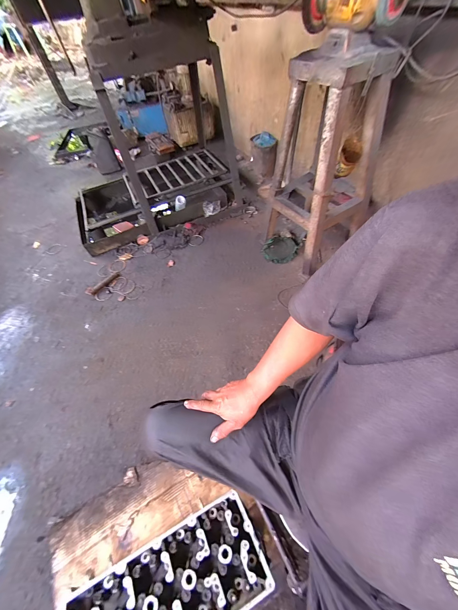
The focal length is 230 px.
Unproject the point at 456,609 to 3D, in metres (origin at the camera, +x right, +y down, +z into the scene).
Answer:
(0.221, 0.297, 0.229)

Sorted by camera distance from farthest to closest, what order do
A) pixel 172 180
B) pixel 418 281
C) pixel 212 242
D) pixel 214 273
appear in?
1. pixel 172 180
2. pixel 212 242
3. pixel 214 273
4. pixel 418 281

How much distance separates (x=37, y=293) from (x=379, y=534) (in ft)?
5.80

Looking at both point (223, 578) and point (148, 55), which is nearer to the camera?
point (223, 578)

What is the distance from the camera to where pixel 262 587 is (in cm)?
57.8

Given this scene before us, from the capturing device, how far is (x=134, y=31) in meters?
1.01

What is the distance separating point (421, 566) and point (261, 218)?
1.62 m

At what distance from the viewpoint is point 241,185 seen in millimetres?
1678

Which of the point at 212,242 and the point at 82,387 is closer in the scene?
the point at 82,387

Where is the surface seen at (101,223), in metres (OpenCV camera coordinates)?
(-0.808, -0.514, 1.484)

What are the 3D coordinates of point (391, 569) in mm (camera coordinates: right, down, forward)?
(175, 285, 253)

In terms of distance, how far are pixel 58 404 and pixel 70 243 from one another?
1.16m

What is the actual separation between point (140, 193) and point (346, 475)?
5.511 feet

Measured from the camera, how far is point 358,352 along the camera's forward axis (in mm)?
247

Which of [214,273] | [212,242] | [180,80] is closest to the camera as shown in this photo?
[214,273]

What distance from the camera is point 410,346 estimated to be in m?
0.19

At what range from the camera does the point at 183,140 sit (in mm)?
2249

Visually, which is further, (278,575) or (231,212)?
(231,212)

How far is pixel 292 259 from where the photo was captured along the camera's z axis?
136.5 cm

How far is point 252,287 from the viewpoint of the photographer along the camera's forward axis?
130.6cm

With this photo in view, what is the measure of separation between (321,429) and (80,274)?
1607 millimetres

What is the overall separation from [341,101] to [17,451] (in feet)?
5.82

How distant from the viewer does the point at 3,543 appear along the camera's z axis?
2.581 feet
